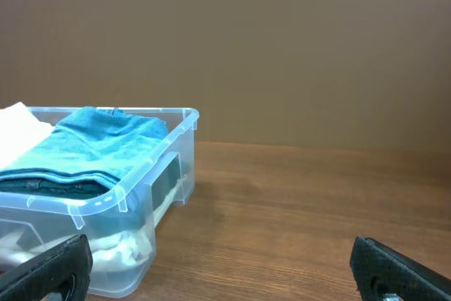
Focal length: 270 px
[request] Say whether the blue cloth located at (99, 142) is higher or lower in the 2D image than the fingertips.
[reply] In the 2D image, the blue cloth located at (99, 142) appears higher than the fingertips.
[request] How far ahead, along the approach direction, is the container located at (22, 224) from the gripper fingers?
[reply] 13.3 centimetres more.
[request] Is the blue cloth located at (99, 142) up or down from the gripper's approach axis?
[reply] It's down in the gripper's frame.
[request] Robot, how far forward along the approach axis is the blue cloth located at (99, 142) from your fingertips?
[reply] 29.8 centimetres.
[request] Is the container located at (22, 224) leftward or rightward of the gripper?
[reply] Left, no doubt.
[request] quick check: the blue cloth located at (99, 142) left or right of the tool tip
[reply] Pretty sure it's left.
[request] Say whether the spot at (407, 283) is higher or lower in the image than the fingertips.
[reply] In the image, the spot at (407, 283) appears lower than the fingertips.
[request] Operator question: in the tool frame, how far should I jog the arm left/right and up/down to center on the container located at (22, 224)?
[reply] Shift 20.1 centimetres left and 10.3 centimetres down.
